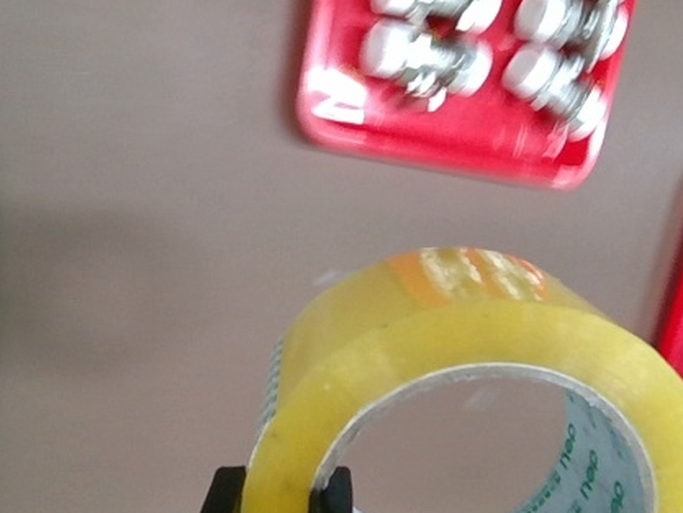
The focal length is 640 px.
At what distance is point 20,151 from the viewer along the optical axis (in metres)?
0.440

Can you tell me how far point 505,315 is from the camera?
13.6 centimetres

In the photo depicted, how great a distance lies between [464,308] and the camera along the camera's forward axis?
136 millimetres

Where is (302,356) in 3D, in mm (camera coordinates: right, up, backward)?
(-9, -24, -149)

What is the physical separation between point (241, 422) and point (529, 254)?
34.8cm

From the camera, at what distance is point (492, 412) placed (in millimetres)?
720

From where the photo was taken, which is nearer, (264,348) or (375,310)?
(375,310)

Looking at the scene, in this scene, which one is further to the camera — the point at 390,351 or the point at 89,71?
the point at 89,71

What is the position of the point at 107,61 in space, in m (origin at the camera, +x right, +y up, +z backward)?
(-0.169, 0.141, -0.453)

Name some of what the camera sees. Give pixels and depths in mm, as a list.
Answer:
- tape (482, 354): 137 mm

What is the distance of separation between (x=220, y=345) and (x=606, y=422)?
42.2 cm

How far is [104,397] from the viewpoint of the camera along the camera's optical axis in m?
0.510

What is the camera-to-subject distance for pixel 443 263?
165 mm

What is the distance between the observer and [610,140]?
0.698m

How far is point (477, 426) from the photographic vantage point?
2.346ft

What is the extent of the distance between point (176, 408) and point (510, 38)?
456 millimetres

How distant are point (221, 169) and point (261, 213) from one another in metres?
0.051

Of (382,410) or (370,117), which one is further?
(370,117)
